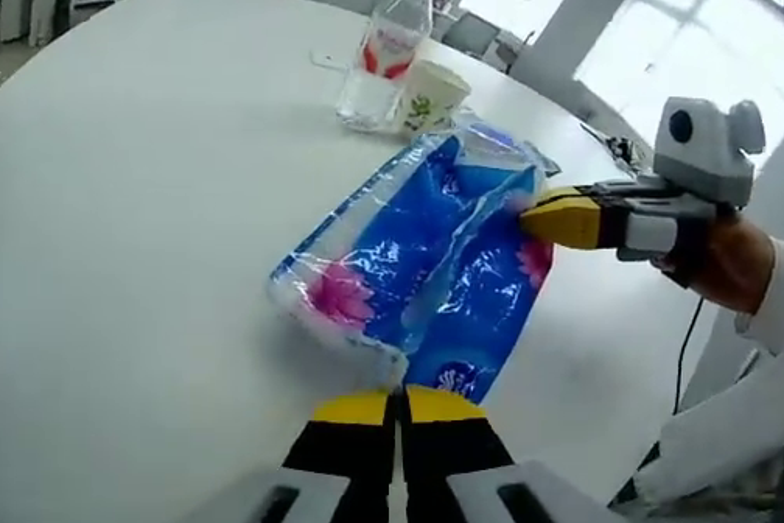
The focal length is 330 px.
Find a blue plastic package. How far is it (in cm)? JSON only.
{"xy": [417, 280], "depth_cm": 13.4}
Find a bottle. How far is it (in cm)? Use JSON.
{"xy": [400, 24], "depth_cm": 24.2}
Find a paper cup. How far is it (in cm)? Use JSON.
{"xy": [436, 91], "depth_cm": 30.6}
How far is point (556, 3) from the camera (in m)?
2.435
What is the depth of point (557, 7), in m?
2.361
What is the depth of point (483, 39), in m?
2.567
